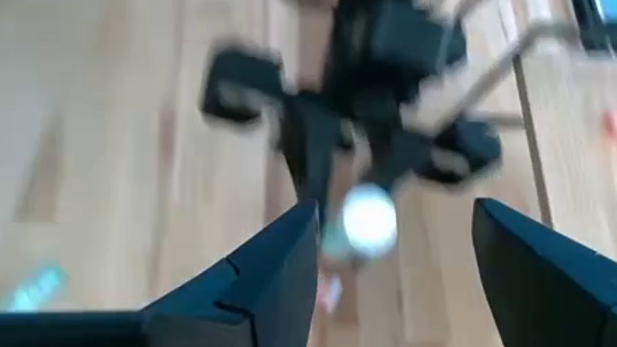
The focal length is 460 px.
Operator: How far is the fingertip position from the white cap located at <368, 207>?
A) 3.7 inches B) 6.6 inches
Robot: A)
